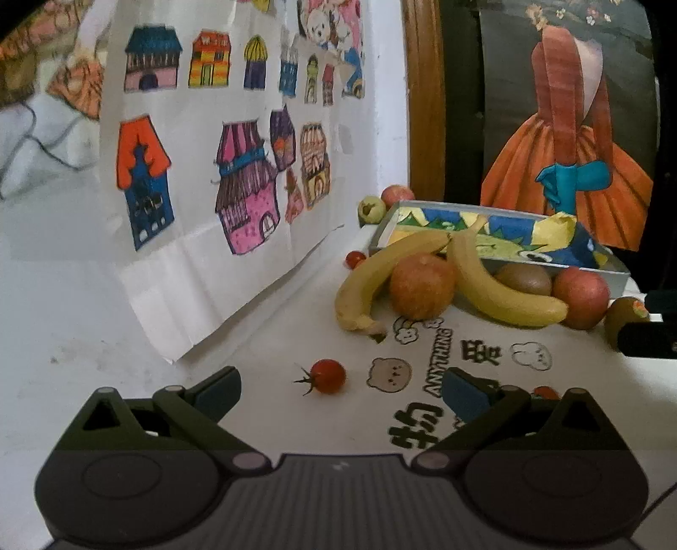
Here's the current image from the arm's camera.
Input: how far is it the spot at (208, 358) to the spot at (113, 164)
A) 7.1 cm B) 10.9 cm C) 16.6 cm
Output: C
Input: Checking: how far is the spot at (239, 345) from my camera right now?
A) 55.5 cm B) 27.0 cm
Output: B
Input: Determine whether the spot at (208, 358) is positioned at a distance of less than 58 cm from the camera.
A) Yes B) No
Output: A
